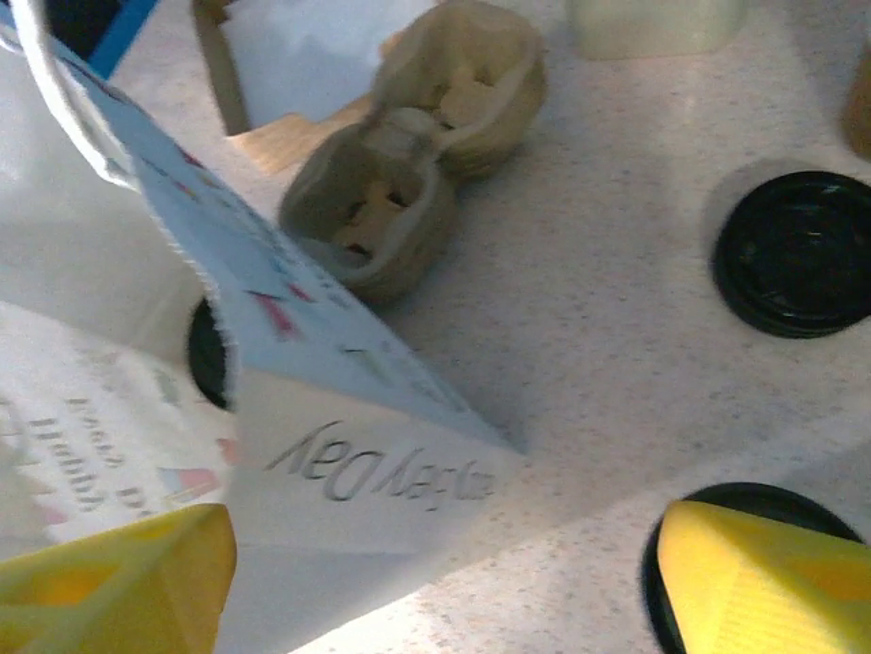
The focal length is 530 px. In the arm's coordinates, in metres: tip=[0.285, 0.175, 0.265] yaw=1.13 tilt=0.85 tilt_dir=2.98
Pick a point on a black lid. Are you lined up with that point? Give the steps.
Black lid: pixel (794, 245)
Where the gripper would land if it went straight down: (571, 525)
Error right in the picture ≈ 0.140 m
Error up in the picture ≈ 0.148 m
Picture right, in the arm's axes = (cos(yaw), sin(yaw)) = (cos(1.13), sin(1.13)) = (0.427, 0.904)
Picture up, in the arm's axes = (-sin(yaw), cos(yaw)) = (-0.904, 0.427)
Move = error right × picture right + error up × picture up = 0.140 × (0.427, 0.904) + 0.148 × (-0.904, 0.427) = (-0.074, 0.190) m
Goal = tip + move = (0.285, 0.175) + (-0.074, 0.190) = (0.211, 0.365) m
Distance to move = √((-0.074)² + 0.190²) = 0.204 m
Lined up (within 0.02 m)? 0.204 ≥ 0.02, so no
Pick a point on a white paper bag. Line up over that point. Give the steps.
White paper bag: pixel (86, 384)
Where the gripper would land if it went straight down: (571, 525)
Error right in the picture ≈ -0.220 m
Error up in the picture ≈ 0.068 m
Picture right, in the arm's axes = (cos(yaw), sin(yaw)) = (cos(1.13), sin(1.13)) = (0.427, 0.904)
Picture up, in the arm's axes = (-sin(yaw), cos(yaw)) = (-0.904, 0.427)
Move = error right × picture right + error up × picture up = -0.220 × (0.427, 0.904) + 0.068 × (-0.904, 0.427) = (-0.155, -0.170) m
Goal = tip + move = (0.285, 0.175) + (-0.155, -0.170) = (0.130, 0.005) m
Distance to move = √((-0.155)² + (-0.170)²) = 0.230 m
Lined up to begin with (within 0.02 m)? 0.230 ≥ 0.02, so no
